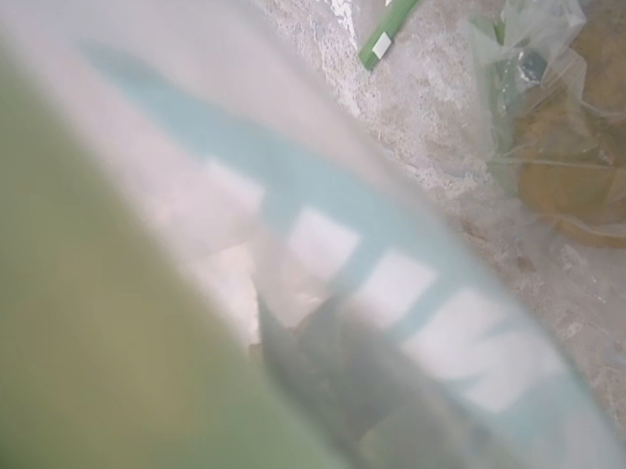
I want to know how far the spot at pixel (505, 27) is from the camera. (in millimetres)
From where the picture was taken, the spot at pixel (505, 27) is about 238 millimetres away.
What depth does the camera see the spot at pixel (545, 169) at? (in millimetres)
The camera sees the spot at pixel (545, 169) at a depth of 233 millimetres.
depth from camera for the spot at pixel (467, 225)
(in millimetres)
The spot at pixel (467, 225) sits 318 millimetres from the camera.
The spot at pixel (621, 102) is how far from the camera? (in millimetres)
Looking through the camera, the spot at pixel (621, 102) is about 220 millimetres away.
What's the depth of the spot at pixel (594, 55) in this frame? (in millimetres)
The scene depth at the spot at pixel (594, 55) is 225 millimetres.
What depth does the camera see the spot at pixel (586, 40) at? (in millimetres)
Measured from the camera, the spot at pixel (586, 40) is 226 millimetres away.
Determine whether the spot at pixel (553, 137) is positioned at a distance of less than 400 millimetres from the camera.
yep
